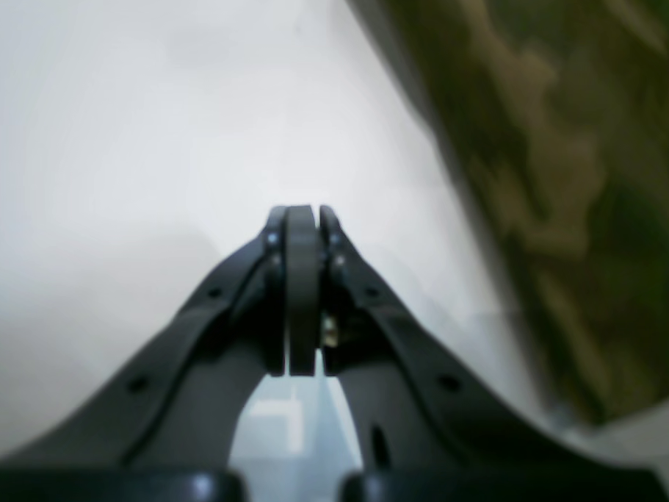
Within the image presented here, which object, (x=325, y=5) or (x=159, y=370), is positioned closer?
(x=159, y=370)

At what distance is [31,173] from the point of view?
5.60 inches

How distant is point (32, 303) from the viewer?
139 millimetres

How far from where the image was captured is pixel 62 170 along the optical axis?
0.144 metres

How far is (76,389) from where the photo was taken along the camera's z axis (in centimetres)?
13.5

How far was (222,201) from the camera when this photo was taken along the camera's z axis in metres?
0.150

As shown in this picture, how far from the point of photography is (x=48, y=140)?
0.472 feet

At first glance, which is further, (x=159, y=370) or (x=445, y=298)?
(x=445, y=298)

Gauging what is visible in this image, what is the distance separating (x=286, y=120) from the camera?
157 mm

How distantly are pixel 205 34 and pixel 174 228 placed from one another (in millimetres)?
79

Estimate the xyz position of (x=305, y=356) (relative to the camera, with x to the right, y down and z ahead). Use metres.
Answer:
(-0.008, 0.026, 0.099)

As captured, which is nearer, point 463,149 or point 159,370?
point 159,370

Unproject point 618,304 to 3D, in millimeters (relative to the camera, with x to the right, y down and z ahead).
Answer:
(115, 22, 173)

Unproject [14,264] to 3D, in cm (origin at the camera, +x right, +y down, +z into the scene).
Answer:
(-12.1, 0.5, 13.9)

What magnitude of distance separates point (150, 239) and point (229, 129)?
5.2cm

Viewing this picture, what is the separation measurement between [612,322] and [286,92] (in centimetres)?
16.2

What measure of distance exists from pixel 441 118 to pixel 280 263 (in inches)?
4.26

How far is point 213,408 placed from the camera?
76 millimetres

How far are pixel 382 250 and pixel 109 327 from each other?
0.356 feet

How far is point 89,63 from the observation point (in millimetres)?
148

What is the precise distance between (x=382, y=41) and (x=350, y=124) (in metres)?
0.037
